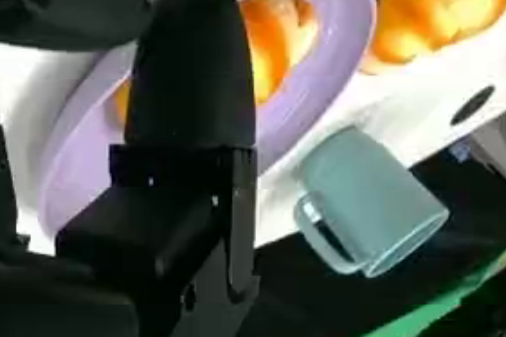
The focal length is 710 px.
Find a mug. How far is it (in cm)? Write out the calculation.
Pixel: (370, 204)
Edges: (306, 156), (407, 257)
Size in pixels = √((407 − 306)² + (257 − 156)²) = 143 px
True size ≈ 11.1 cm
Depth = focal length × true size ÷ size in pixels = 710 × 11.1 ÷ 143 = 55.1 cm
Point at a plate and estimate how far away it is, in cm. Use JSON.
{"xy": [316, 85], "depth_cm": 40.2}
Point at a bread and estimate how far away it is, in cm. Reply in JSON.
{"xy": [271, 42], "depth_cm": 28.2}
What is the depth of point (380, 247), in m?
0.499
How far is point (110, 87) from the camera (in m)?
0.267
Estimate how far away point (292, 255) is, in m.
1.008
